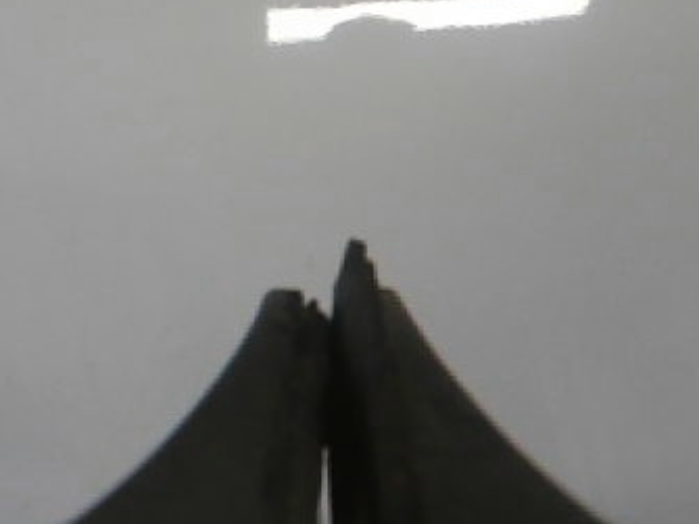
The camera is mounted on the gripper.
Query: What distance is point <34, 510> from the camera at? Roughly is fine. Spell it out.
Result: three hundred seventy-seven millimetres
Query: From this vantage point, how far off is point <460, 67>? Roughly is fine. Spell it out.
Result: three hundred seventy-seven millimetres
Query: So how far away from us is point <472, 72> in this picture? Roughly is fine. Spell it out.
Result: three hundred seventy-eight millimetres
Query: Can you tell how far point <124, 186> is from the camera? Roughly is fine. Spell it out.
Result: three hundred sixty-seven millimetres
